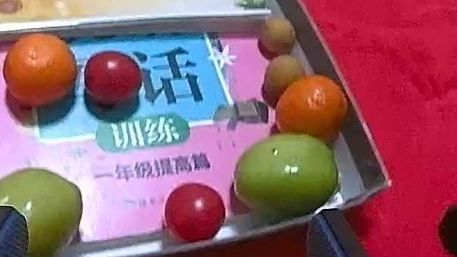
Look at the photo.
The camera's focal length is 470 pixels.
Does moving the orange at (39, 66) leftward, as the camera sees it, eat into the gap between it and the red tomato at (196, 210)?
No

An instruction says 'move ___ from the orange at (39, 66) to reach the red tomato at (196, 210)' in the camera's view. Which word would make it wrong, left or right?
Left

